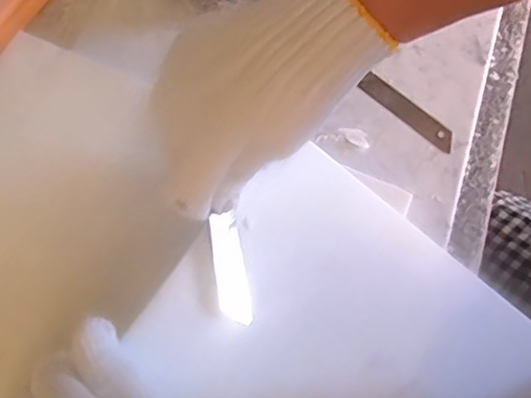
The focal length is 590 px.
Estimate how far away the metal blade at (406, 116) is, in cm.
43.4
